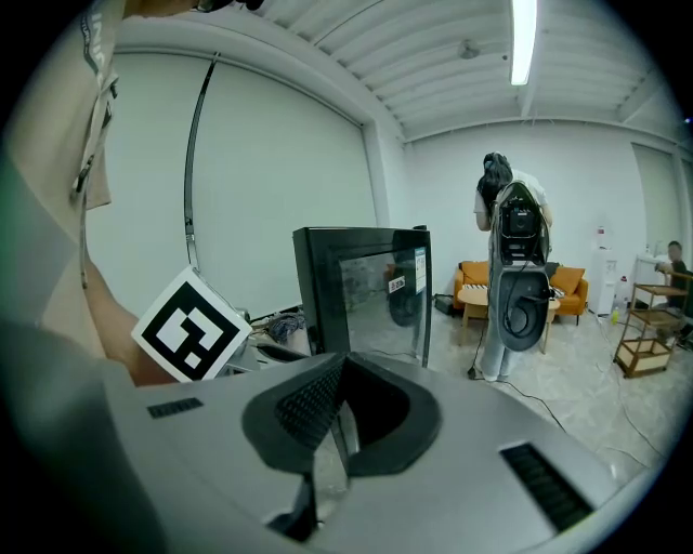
**Question:** Taking 3.1 feet as the threshold, is point <425, 175> beyond it from the camera? (Y/N)
**Answer:** Y.

**Question:** Compute the depth of point <364, 208> in camera coordinates.
**Answer:** The distance from the camera to point <364, 208> comes out to 5.6 feet.

**Question:** Point <472, 253> and point <274, 318>: which one is nearer to the camera?
**Answer:** In the depth comparison of point <472, 253> and point <274, 318>, the closer one is point <274, 318>.

**Question:** depth of point <435, 231>
**Answer:** The z-distance from the camera to point <435, 231> is 7.8 feet.

**Question:** Please tell me the depth of point <216, 190> as seen from the camera.
**Answer:** By my estimate, point <216, 190> is 2.4 feet from the camera.

